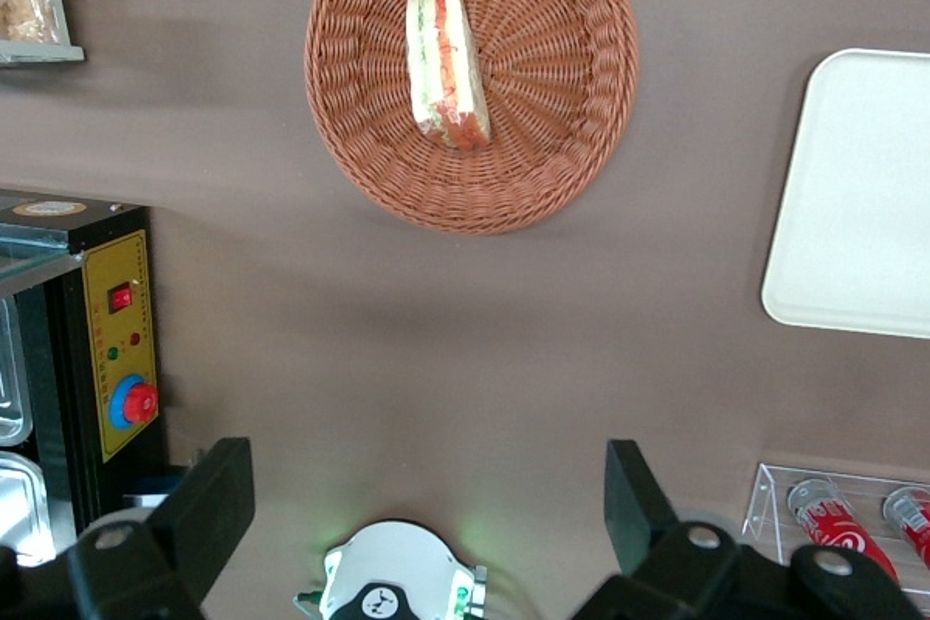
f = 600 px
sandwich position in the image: (444,62)
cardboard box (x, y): No cardboard box in view
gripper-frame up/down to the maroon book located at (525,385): Not in frame
